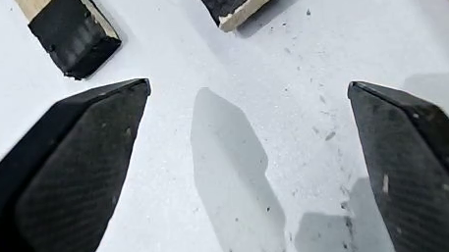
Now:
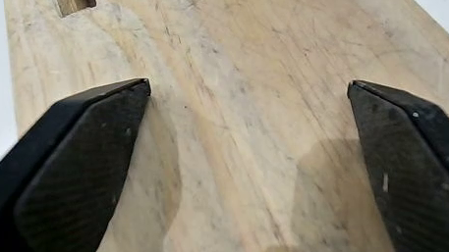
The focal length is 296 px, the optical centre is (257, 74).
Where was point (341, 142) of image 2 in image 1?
moved
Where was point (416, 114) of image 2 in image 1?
on the gripper
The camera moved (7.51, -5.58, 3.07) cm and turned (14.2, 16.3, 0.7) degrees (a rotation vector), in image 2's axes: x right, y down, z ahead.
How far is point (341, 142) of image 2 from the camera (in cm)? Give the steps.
Same point in image 1: it moved, so can't triangulate
Depth: about 9.3 cm
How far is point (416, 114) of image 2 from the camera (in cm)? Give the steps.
Same point in image 1: it moves with the camera, so can't triangulate
Depth: about 6.5 cm
